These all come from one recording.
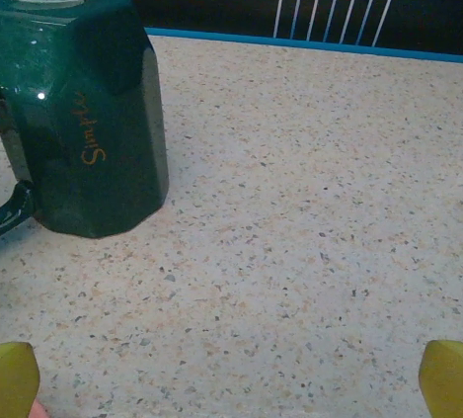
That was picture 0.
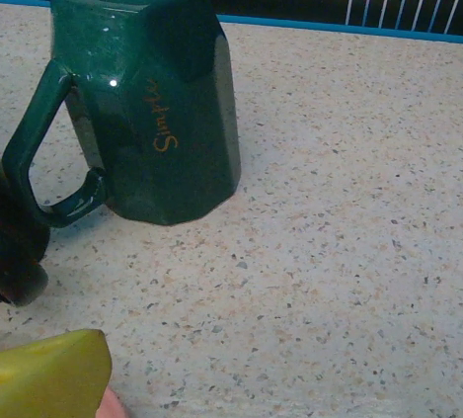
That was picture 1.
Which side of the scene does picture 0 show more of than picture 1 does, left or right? right
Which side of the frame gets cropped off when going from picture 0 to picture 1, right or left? right
